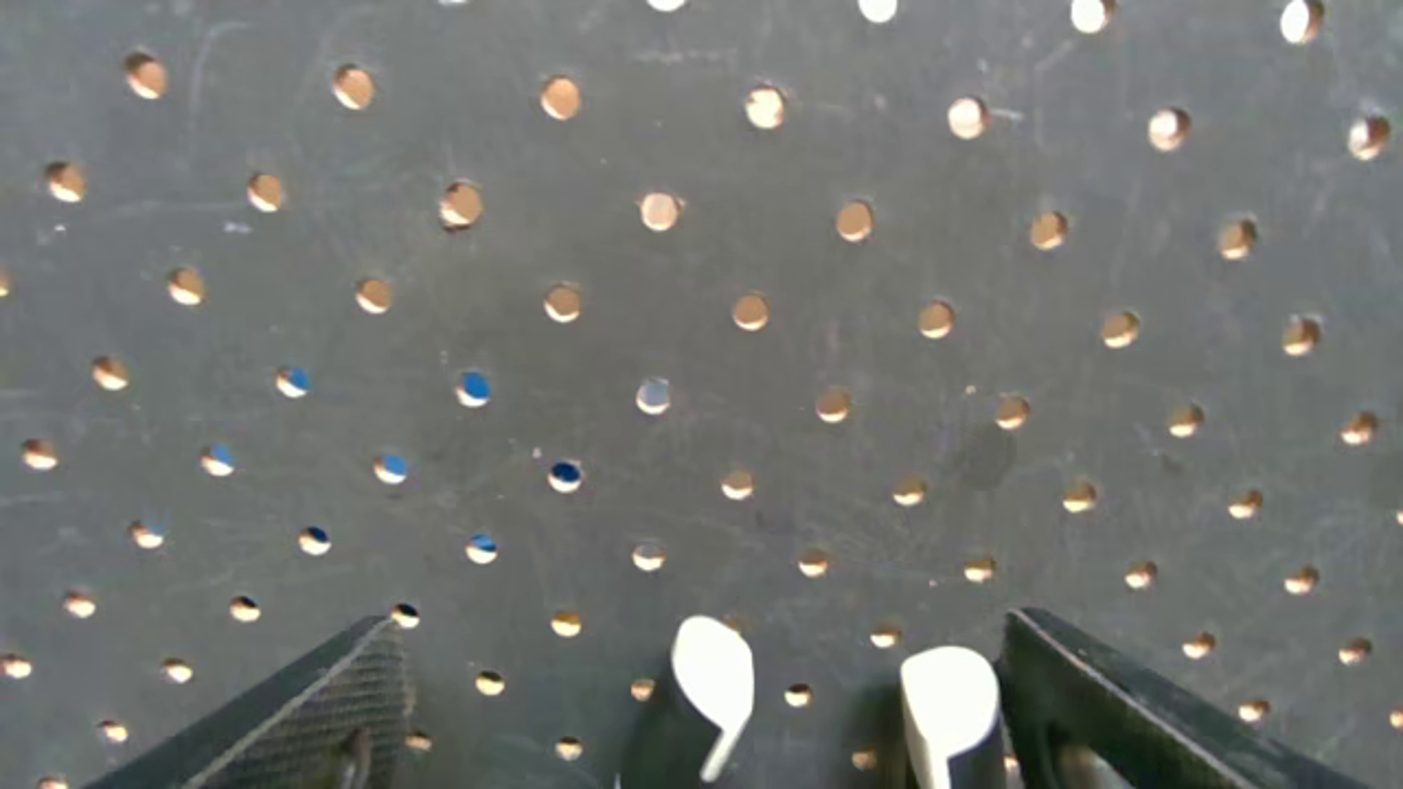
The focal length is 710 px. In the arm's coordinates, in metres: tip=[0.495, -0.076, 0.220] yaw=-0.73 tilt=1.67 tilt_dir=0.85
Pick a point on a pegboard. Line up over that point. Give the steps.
Pegboard: pixel (829, 321)
Going straight down, the gripper lands at: (681, 731)
Error right in the picture ≈ 0.015 m
Error up in the picture ≈ 0.021 m
Picture right, in the arm's axes = (cos(yaw), sin(yaw)) = (cos(-0.73), sin(-0.73)) = (0.745, -0.667)
Picture up, in the arm's axes = (-sin(yaw), cos(yaw)) = (0.667, 0.745)
Move = error right × picture right + error up × picture up = 0.015 × (0.745, -0.667) + 0.021 × (0.667, 0.745) = (0.025, 0.006) m
New position = tip + move = (0.495, -0.076) + (0.025, 0.006) = (0.520, -0.070) m
Distance to move = √(0.025² + 0.006²) = 0.026 m
Lined up before the move (within 0.02 m)? 0.026 ≥ 0.02, so no
